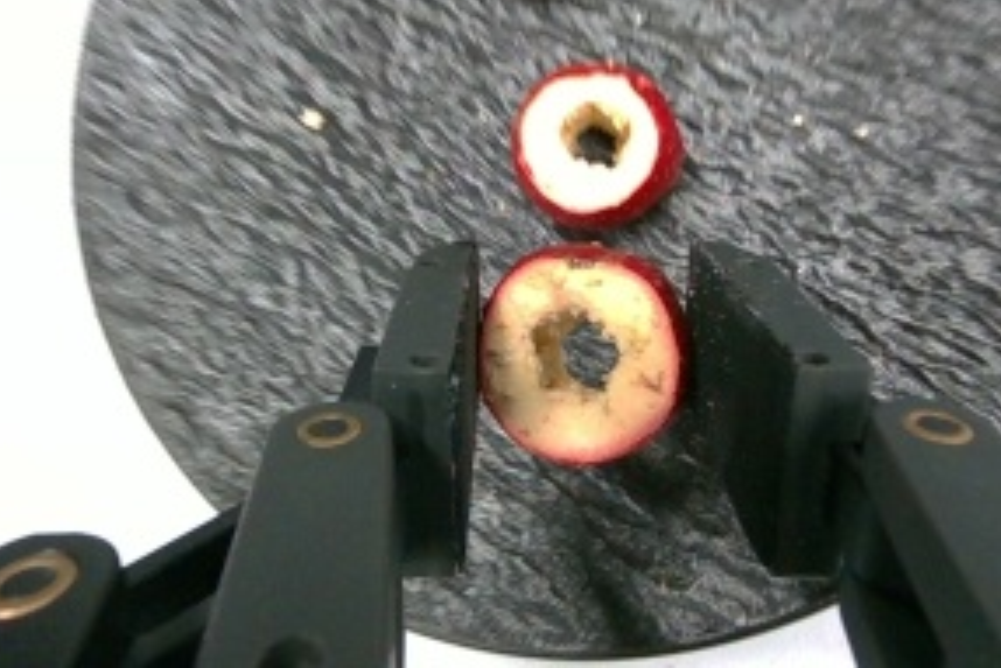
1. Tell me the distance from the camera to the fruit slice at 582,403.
8.2 centimeters
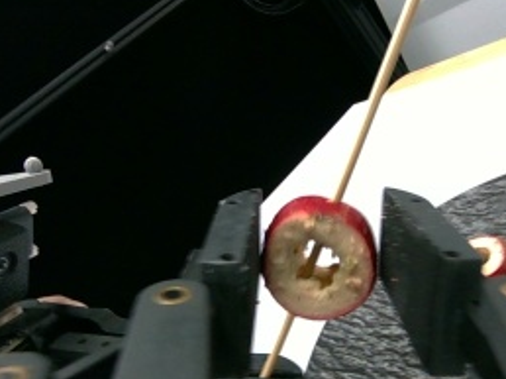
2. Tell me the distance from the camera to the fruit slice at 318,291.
8.3 centimeters
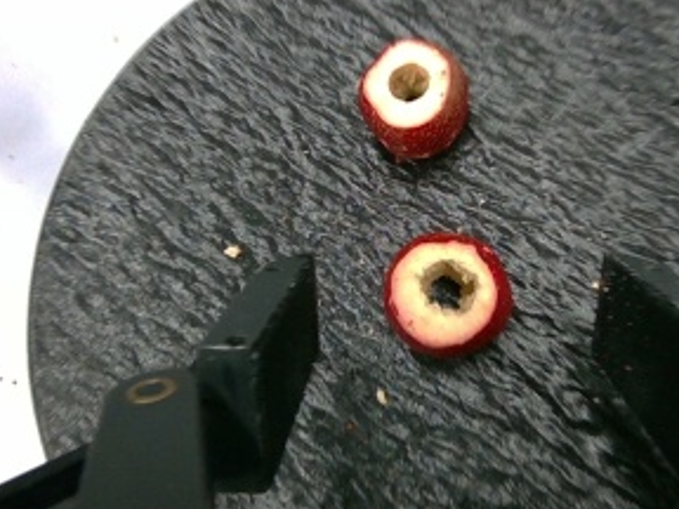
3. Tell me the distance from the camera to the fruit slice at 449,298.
12.3 centimeters
